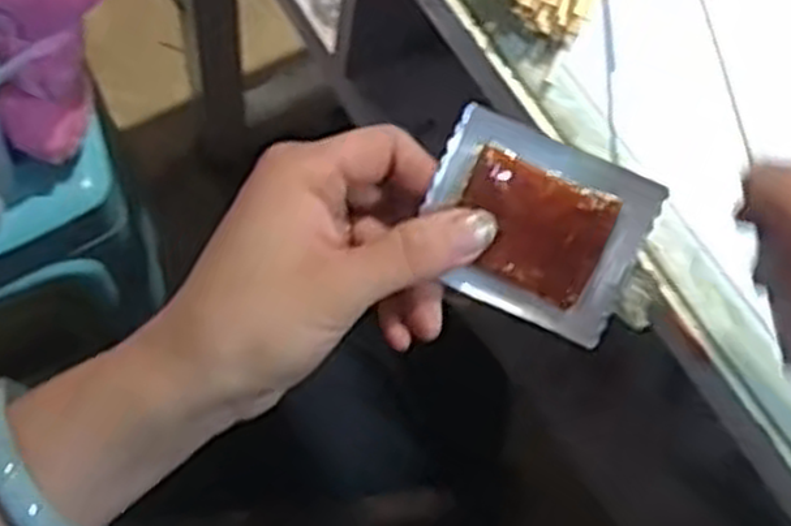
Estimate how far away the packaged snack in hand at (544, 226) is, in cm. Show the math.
Endpoints: (431, 182), (631, 270)
Physical size ≈ 7.3 cm
Apparent size = √((631 − 431)² + (270 − 182)²) = 219 px
Focal length ≈ 980 px
Depth = focal length × physical size ÷ apparent size = 980 × 7.3 ÷ 219 = 32.7 cm
